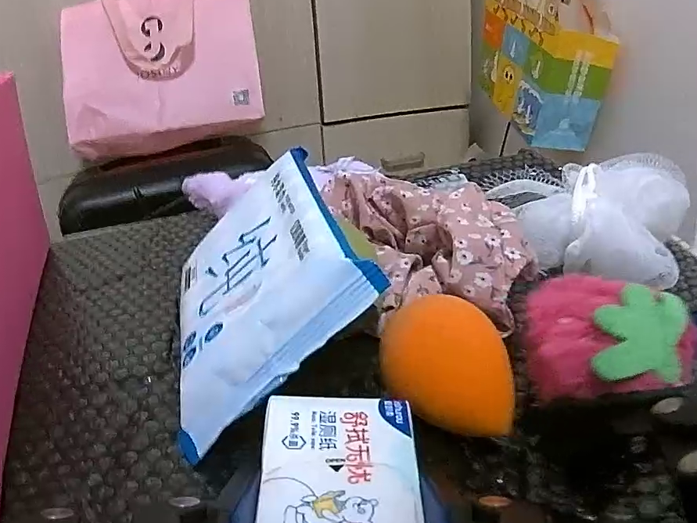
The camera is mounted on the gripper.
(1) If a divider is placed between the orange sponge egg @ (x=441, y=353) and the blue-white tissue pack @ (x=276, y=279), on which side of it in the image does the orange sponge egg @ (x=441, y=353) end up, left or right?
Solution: right
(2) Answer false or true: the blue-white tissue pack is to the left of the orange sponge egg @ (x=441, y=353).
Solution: true
